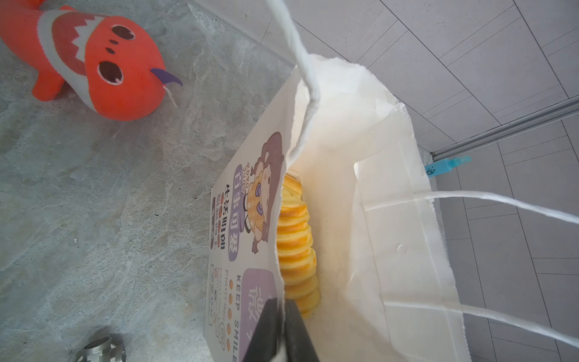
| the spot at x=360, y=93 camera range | 189 millimeters. |
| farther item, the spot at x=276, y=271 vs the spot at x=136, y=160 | The spot at x=136, y=160. |
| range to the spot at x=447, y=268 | 160 millimeters. |
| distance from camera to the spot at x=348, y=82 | 172 millimeters. |
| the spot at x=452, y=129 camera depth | 711 millimeters. |
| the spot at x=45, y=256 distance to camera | 233 millimeters. |
